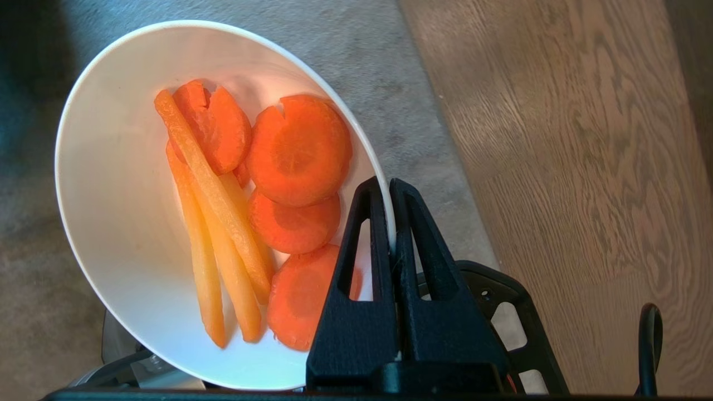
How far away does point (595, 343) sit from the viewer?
2.645 feet

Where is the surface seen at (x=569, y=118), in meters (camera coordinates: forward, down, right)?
(0.694, -0.162, 0.412)

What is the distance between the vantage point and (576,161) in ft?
2.34

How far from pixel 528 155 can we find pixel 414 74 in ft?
0.91

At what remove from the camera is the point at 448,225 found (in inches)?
29.38

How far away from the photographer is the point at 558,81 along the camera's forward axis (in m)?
0.68

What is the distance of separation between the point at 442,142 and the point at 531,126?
17.4 cm

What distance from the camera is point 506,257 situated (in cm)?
76.5

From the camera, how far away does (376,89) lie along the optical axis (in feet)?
2.27

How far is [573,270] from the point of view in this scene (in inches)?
30.21

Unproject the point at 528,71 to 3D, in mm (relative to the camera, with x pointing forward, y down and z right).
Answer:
(675, -248, 323)

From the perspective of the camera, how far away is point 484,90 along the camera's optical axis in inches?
26.96

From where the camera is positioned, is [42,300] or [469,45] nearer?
[469,45]

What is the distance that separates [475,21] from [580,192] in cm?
40.0

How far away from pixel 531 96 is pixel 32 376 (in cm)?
131.8

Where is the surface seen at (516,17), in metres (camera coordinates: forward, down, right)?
(0.654, -0.339, 0.291)

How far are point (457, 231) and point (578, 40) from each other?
16.75 inches

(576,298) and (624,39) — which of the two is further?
(576,298)

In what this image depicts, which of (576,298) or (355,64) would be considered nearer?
(355,64)

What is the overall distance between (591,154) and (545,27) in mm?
263

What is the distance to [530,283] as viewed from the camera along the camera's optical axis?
783 mm
